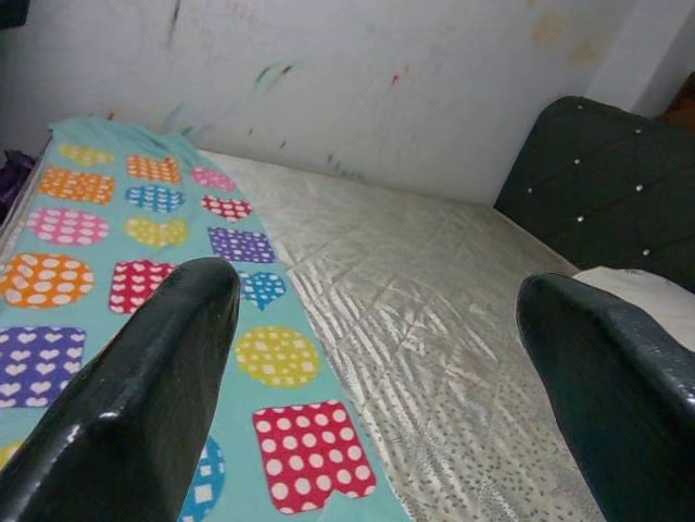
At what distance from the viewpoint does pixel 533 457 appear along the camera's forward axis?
660mm

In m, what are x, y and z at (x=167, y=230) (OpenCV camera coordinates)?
(-0.364, -0.055, 0.867)

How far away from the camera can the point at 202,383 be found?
7.9 centimetres

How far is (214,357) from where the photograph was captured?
0.276ft

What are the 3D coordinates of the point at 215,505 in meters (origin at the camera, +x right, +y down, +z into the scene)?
(-0.139, 0.250, 0.444)

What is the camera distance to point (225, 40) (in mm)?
1265

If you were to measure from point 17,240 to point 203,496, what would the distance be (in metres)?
0.516

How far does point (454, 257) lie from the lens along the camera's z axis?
1.281m

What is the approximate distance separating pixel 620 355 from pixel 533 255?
161.9 centimetres

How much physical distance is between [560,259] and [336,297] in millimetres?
1102

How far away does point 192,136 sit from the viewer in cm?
135.7

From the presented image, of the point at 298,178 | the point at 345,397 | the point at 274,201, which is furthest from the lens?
the point at 298,178

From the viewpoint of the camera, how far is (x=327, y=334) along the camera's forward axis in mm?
755

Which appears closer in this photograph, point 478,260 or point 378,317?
point 378,317

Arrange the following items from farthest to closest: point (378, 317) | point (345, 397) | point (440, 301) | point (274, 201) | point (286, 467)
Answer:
point (274, 201) > point (440, 301) > point (378, 317) > point (345, 397) > point (286, 467)

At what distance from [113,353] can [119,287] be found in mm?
698

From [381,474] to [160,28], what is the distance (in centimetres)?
122.9

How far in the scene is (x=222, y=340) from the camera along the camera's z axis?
0.088m

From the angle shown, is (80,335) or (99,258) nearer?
(80,335)

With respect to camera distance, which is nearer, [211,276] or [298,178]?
[211,276]

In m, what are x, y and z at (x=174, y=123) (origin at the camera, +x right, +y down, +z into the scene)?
(-0.534, -0.402, 1.318)

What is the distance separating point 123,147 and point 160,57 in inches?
11.91

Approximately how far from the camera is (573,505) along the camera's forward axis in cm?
60.2
